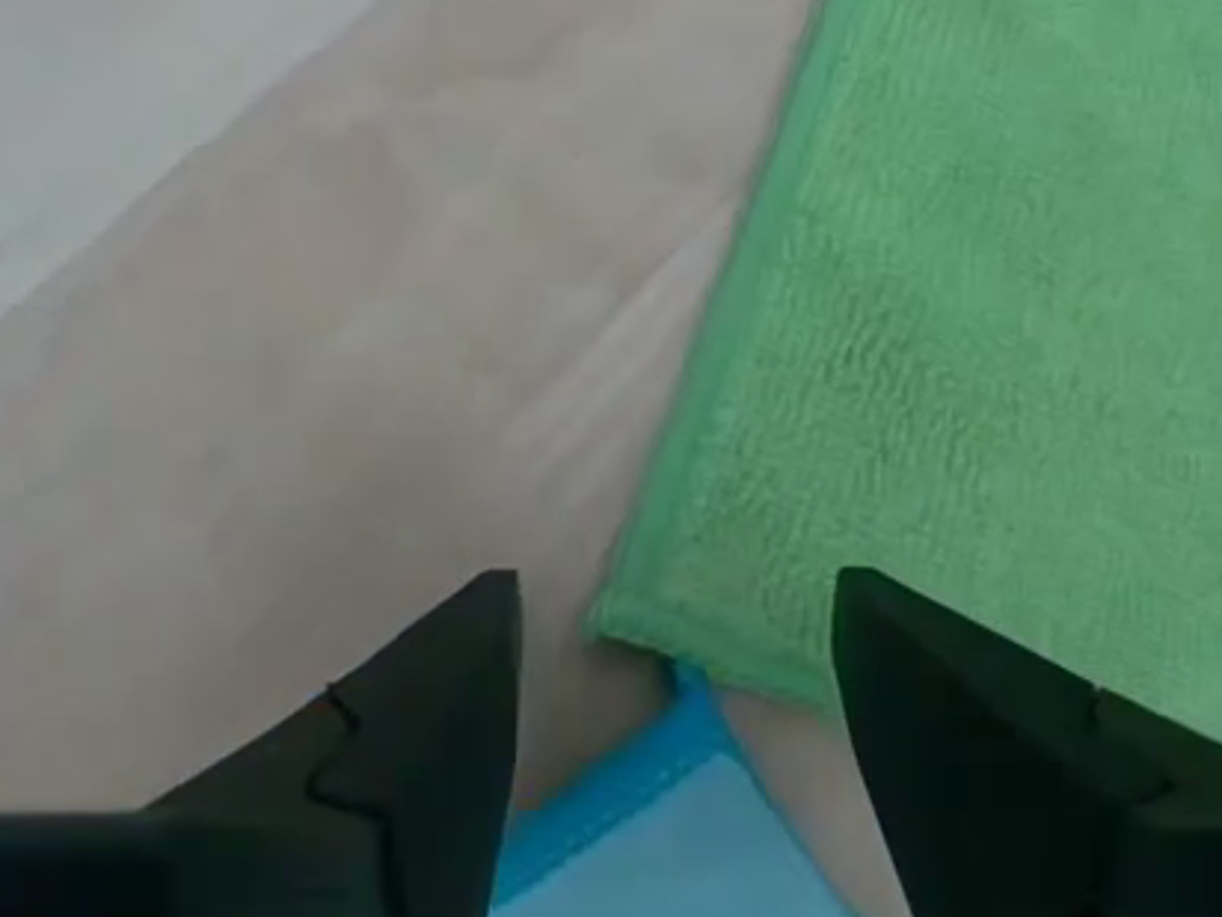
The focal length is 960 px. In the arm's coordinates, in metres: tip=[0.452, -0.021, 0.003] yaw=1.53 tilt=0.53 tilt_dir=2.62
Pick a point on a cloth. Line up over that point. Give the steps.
Cloth: pixel (656, 876)
Going straight down, the gripper lands at: (668, 615)
Offset right in the picture ~ -0.005 m
Offset up in the picture ~ -0.027 m
Picture right, in the arm's axes = (cos(yaw), sin(yaw)) = (cos(1.53), sin(1.53)) = (0.041, 0.999)
Picture up, in the arm's axes = (-sin(yaw), cos(yaw)) = (-0.999, 0.041)
Move = offset right * picture right + offset up * picture up = -0.005 * (0.041, 0.999) + (-0.027) * (-0.999, 0.041) = (0.027, -0.006) m
Goal = tip + move = (0.452, -0.021) + (0.027, -0.006) = (0.479, -0.027) m
Length of the move = sqrt(0.027**2 + (-0.006)**2) = 0.028 m
Lined up before the move (within 0.02 m)? 0.028 >= 0.02, so no
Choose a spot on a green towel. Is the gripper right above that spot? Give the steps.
Green towel: pixel (1110, 369)
Going straight down, the gripper lands at: (668, 615)
Offset right in the picture ~ 0.063 m
Offset up in the picture ~ 0.032 m
Picture right, in the arm's axes = (cos(yaw), sin(yaw)) = (cos(1.53), sin(1.53)) = (0.041, 0.999)
Picture up, in the arm's axes = (-sin(yaw), cos(yaw)) = (-0.999, 0.041)
Move = offset right * picture right + offset up * picture up = 0.063 * (0.041, 0.999) + 0.032 * (-0.999, 0.041) = (-0.029, 0.064) m
Goal = tip + move = (0.452, -0.021) + (-0.029, 0.064) = (0.423, 0.043) m
Length of the move = sqrt((-0.029)**2 + 0.064**2) = 0.070 m
Lined up (within 0.02 m)? 0.070 >= 0.02, so no
